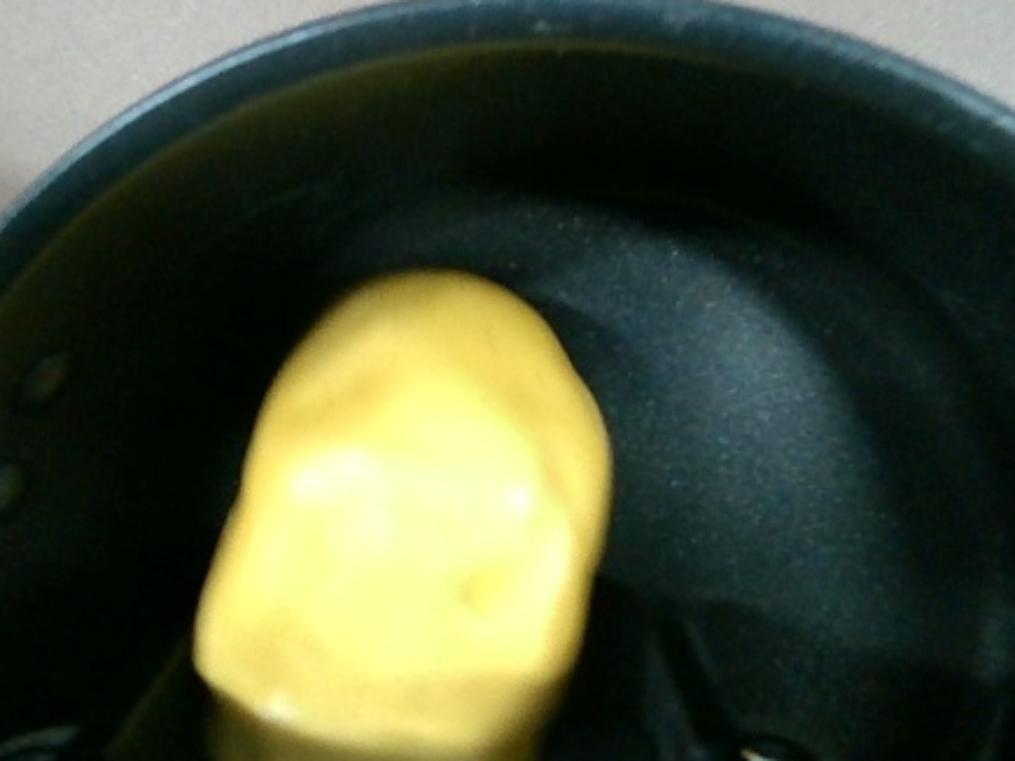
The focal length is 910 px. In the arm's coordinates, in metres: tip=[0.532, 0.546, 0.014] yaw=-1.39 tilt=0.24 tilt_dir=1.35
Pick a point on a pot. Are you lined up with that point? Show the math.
Pot: pixel (901, 360)
Where the gripper would land: (424, 652)
Gap right in the image ≈ 0.083 m
Gap up in the image ≈ 0.053 m
Image right, in the arm's axes = (cos(yaw), sin(yaw)) = (cos(-1.39), sin(-1.39)) = (0.180, -0.984)
Image up, in the arm's axes = (-sin(yaw), cos(yaw)) = (0.984, 0.180)
Move = gap right * image right + gap up * image up = 0.083 * (0.180, -0.984) + 0.053 * (0.984, 0.180) = (0.067, -0.072) m
Goal = tip + move = (0.532, 0.546) + (0.067, -0.072) = (0.599, 0.474) m
Distance to move = sqrt(0.067^2 + (-0.072)^2) = 0.098 m
Lined up (within 0.02 m)? 0.098 >= 0.02, so no
